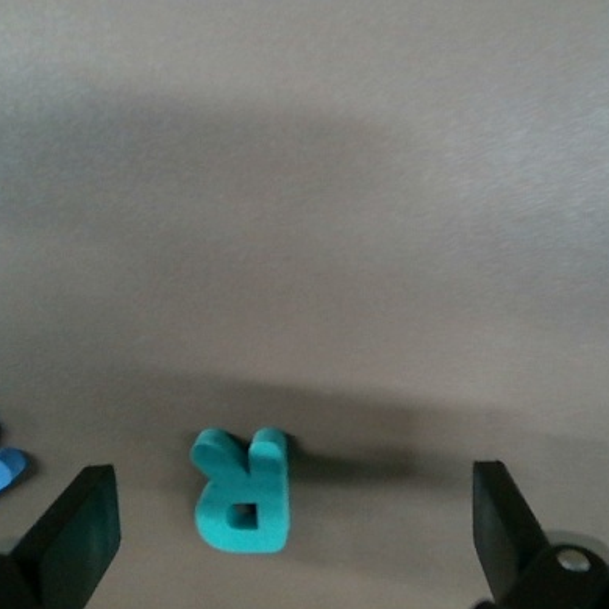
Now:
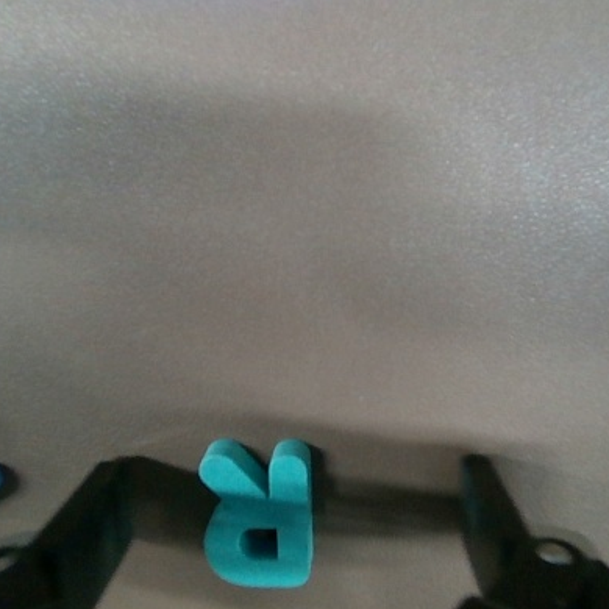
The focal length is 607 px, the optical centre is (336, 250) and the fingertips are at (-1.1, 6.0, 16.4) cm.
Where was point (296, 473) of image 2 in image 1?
[273, 456]
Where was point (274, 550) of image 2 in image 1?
[254, 521]
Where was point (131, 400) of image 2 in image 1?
[134, 394]
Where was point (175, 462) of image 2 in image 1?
[172, 444]
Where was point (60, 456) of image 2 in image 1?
[73, 445]
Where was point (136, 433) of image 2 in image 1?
[138, 423]
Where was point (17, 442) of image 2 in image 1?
[37, 433]
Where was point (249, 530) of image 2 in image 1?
[233, 504]
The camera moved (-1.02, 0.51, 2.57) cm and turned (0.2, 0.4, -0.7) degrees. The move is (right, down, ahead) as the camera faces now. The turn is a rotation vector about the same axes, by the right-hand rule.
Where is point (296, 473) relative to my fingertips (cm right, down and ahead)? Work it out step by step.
Same point in image 1: (273, 456)
Lens distortion: small
With the camera's turn undone = (273, 456) rotated by (-0.2, -0.4, 0.7) degrees = (266, 458)
Parallax in x = 266 − 296 = -30 px
Pixels from centre = 266 − 336 = -70 px
Depth = (focal length × move right − pixels from centre × move ahead) ÷ parallax = (607 × (-1.02) − (-70) × 2.57) ÷ (-30) = (-619.14 − (-179.9)) ÷ (-30) = -439.24 ÷ (-30) = 14.6 cm
Right of the camera = (x − centre x) × depth ÷ focal length = (296 − 336) × 14.6 ÷ 607 = -1.0 cm
Down from the camera = (y − centre y) × depth ÷ focal length = (473 − 250) × 14.6 ÷ 607 = 5.4 cm
Offset = (right, down, depth) − fingertips = (-1.0, 5.4, 14.6) − (-1.1, 6.0, 16.4) = (0.1, -0.6, -1.8) cm
Between the fingers? yes
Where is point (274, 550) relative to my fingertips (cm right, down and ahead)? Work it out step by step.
Same point in image 1: (254, 521)
Lens distortion: small
With the camera's turn undone = (254, 521) rotated by (-0.2, -0.4, 0.7) degrees = (246, 523)
Parallax in x = 246 − 274 = -28 px
Pixels from centre = 246 − 336 = -90 px
Depth = (focal length × move right − pixels from centre × move ahead) ÷ parallax = (607 × (-1.02) − (-90) × 2.57) ÷ (-28) = (-619.14 − (-231.3)) ÷ (-28) = -387.84 ÷ (-28) = 13.9 cm
Right of the camera = (x − centre x) × depth ÷ focal length = (274 − 336) × 13.9 ÷ 607 = -1.4 cm
Down from the camera = (y − centre y) × depth ÷ focal length = (550 − 250) × 13.9 ÷ 607 = 6.9 cm
Offset = (right, down, depth) − fingertips = (-1.4, 6.9, 13.9) − (-1.1, 6.0, 16.4) = (-0.3, 0.9, -2.5) cm
Between the fingers? maybe
